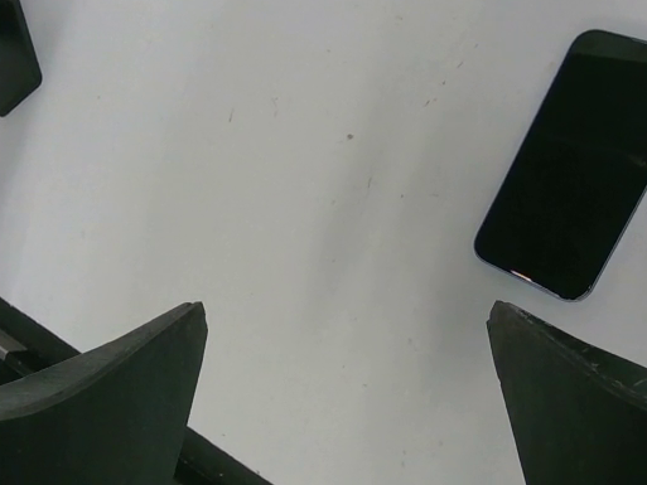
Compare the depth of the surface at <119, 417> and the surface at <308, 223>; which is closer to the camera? The surface at <119, 417>.
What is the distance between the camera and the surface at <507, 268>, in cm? 28 centimeters.
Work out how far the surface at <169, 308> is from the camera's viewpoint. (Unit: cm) 40 centimeters.
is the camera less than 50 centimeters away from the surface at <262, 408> Yes.
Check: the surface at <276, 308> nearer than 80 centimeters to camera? Yes.
